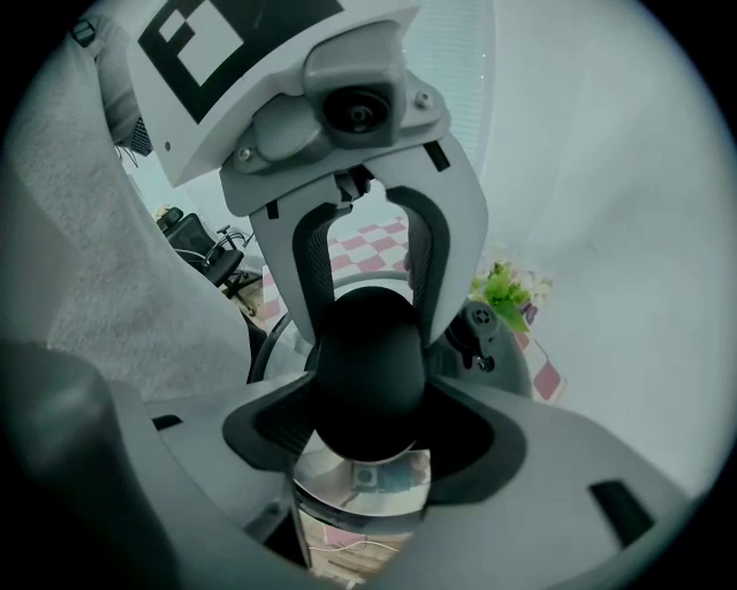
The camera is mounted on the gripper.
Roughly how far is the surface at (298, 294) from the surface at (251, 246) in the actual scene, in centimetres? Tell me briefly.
From the surface at (298, 294) to the surface at (251, 246) it is 167.5 centimetres.
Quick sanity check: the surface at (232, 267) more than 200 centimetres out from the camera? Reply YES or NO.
NO
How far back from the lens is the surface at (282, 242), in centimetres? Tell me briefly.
The camera is separated from the surface at (282, 242) by 7.8 centimetres.
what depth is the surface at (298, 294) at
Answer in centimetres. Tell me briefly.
The estimated depth of the surface at (298, 294) from the camera is 9.2 centimetres.
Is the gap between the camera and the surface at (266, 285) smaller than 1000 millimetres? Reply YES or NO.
YES
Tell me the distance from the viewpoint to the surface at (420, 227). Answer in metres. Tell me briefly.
In camera coordinates, the surface at (420, 227) has a depth of 0.085 metres.
